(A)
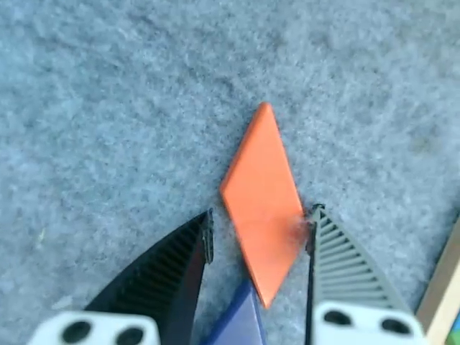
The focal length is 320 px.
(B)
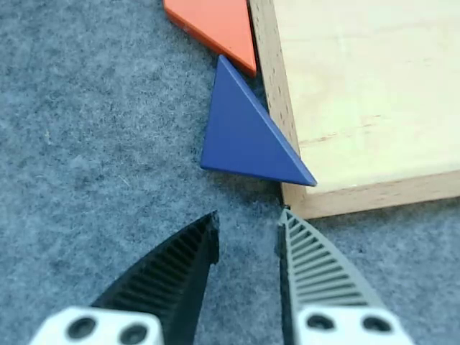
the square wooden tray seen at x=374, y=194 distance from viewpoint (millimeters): 123
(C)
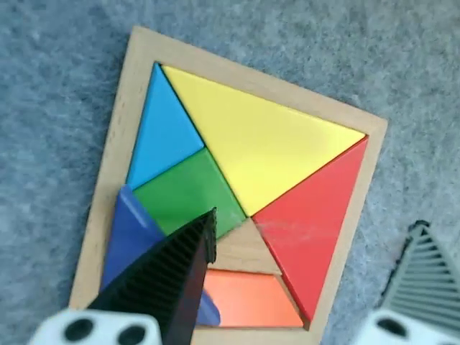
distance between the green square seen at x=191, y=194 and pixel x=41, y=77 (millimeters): 65
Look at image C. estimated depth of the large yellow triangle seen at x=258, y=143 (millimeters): 132
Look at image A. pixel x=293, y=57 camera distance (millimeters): 112
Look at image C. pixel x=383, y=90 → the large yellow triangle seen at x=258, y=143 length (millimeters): 78
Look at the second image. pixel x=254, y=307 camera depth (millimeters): 130
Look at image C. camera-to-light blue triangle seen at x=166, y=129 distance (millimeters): 118
